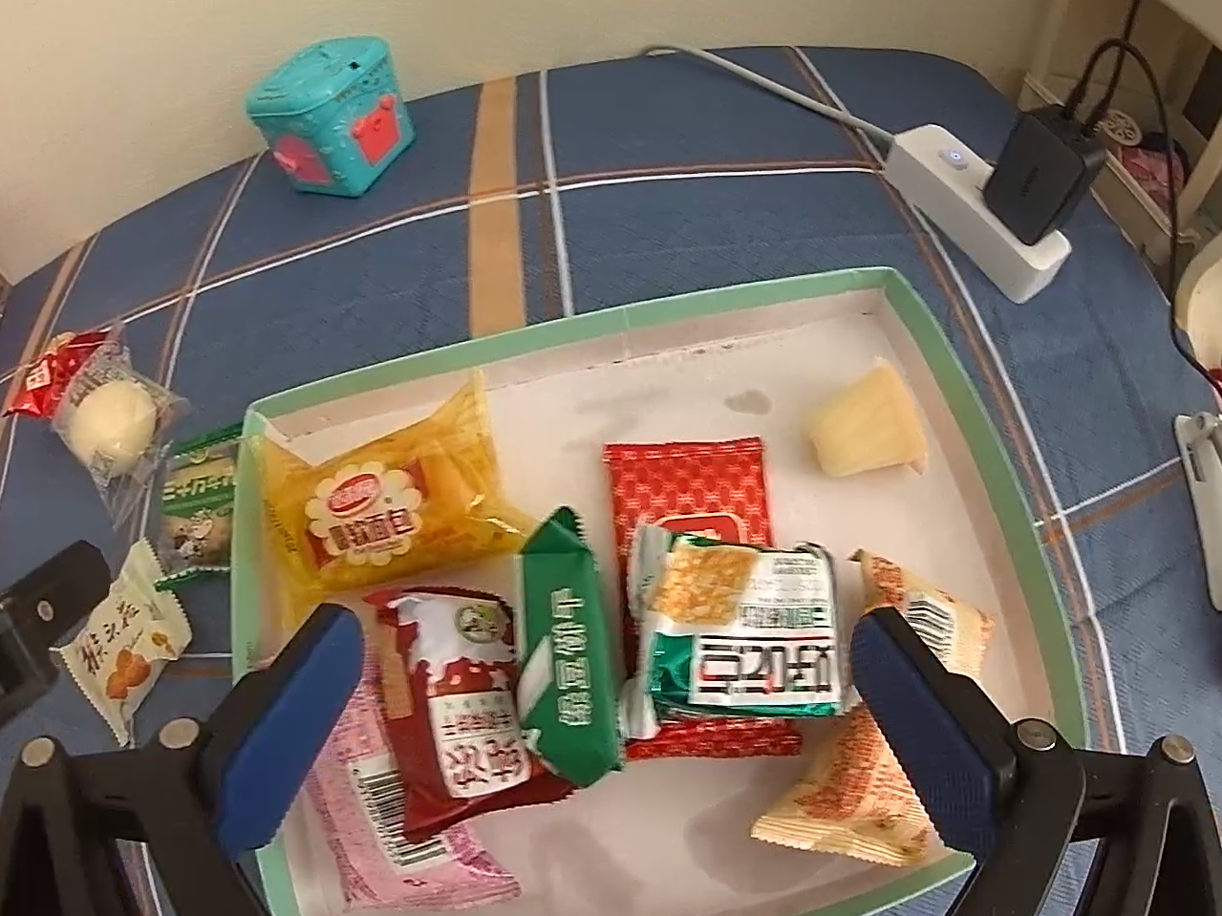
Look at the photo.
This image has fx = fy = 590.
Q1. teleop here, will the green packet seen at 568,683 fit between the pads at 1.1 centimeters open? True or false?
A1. False.

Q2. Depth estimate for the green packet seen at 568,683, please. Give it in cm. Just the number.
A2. 15.3

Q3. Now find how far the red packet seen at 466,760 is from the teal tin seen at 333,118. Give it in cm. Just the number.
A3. 32.5

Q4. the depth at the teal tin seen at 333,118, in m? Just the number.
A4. 0.276

